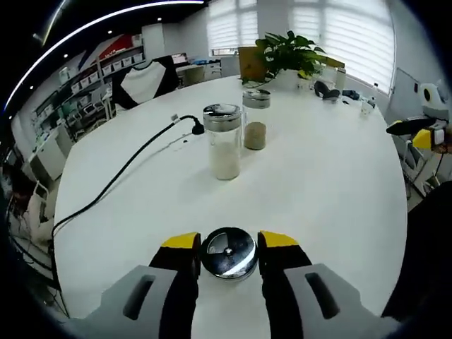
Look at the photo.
Imagine someone sliding the potted plant over to the seasoning bottle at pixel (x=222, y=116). Right or left, in the image?
left
When the seasoning bottle is the comparison point, does the potted plant sit farther from the camera or closer to it?
farther
Vertically in the frame, which direction is the potted plant from the seasoning bottle: down or up?
up
Is the seasoning bottle wider than 30 millimetres across? True or false?
True
